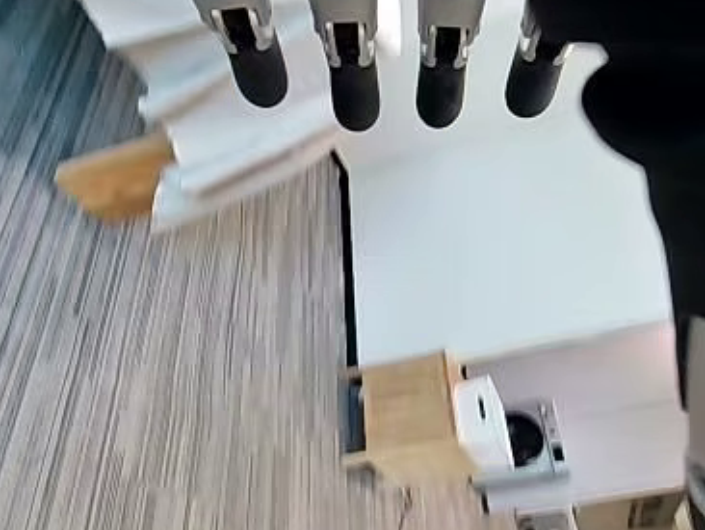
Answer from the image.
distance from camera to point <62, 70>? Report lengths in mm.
around 1089 millimeters
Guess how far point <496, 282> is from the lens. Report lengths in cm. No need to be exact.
around 195 centimeters
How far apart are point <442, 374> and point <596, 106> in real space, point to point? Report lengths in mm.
around 1589 millimeters
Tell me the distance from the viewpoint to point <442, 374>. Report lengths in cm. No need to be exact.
around 161 centimeters
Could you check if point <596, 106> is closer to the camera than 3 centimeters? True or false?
false
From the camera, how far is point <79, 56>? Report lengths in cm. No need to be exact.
around 114 centimeters
